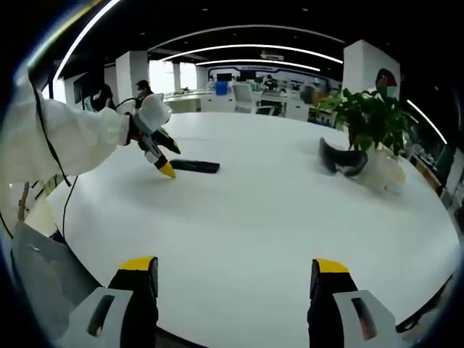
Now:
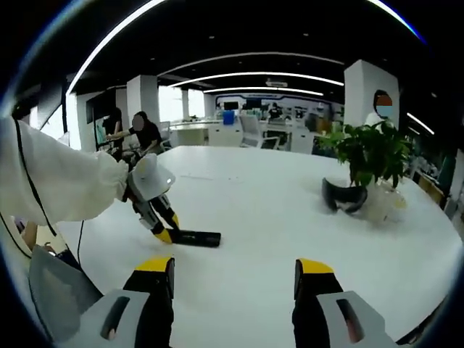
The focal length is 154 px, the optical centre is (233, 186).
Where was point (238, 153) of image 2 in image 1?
[232, 117]
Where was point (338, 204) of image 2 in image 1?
[337, 166]
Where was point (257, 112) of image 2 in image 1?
[251, 83]
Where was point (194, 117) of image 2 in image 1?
[186, 89]
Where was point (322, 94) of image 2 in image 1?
[320, 70]
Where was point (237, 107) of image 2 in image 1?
[230, 79]
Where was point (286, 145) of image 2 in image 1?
[280, 115]
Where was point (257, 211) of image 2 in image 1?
[252, 168]
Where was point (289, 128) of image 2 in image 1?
[284, 99]
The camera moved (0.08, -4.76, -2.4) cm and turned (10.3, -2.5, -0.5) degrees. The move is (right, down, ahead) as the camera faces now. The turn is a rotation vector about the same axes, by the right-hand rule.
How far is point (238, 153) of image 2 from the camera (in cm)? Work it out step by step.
Same point in image 1: (232, 117)
Lens distortion: too large to triangulate
Depth ≈ 98.5 cm
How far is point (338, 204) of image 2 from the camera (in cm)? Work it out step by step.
Same point in image 1: (337, 166)
Lens distortion: too large to triangulate
Depth ≈ 42.4 cm
